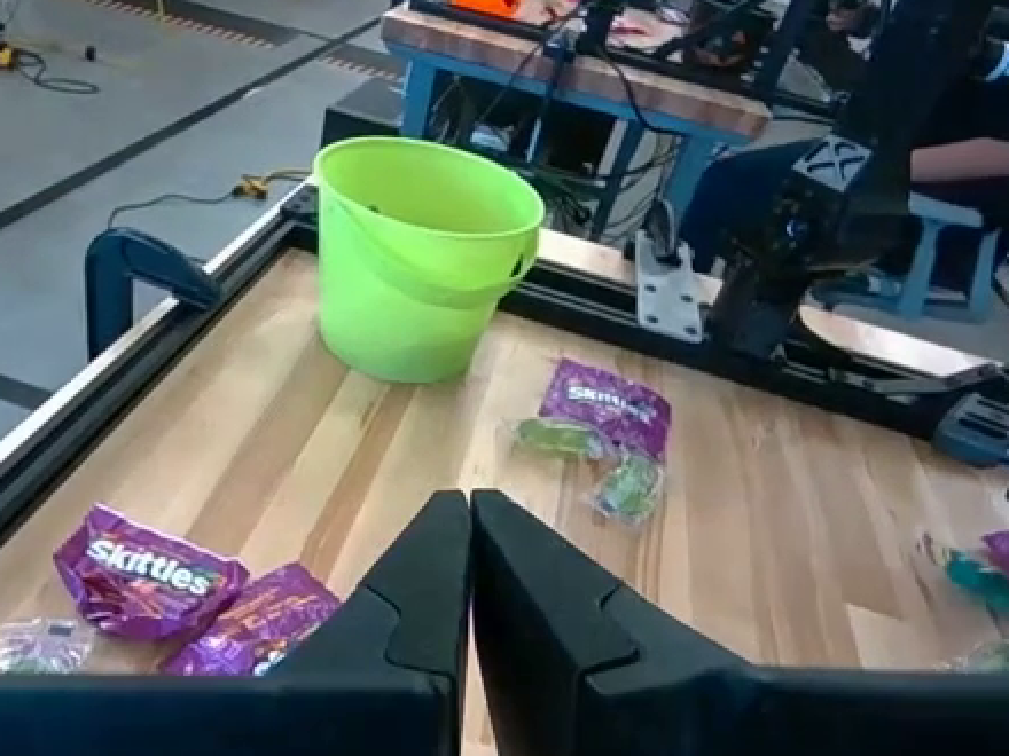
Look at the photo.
To keep a tool well away from the purple packet @ (150, 585), on which side of the magenta-purple packet @ (592, 399) should it wait, right or left in the image?
=> Right.
Using clock directions with 12 straight ahead, is the purple packet @ (150, 585) nearer 3 o'clock or 9 o'clock for someone in front of the camera facing it?
=> 3 o'clock.
With a dark bar growing down from the image's top, would the magenta-purple packet @ (592, 399) stay uncovered longer than the purple packet @ (150, 585)?
=> No.
If this image loads line by line from the top down, which of the purple packet @ (150, 585) or the magenta-purple packet @ (592, 399) appears on screen first?
=> The magenta-purple packet.
Which of the magenta-purple packet @ (592, 399) or the purple packet @ (150, 585) could the wrist camera touch with a shorter straight move?
=> The purple packet.
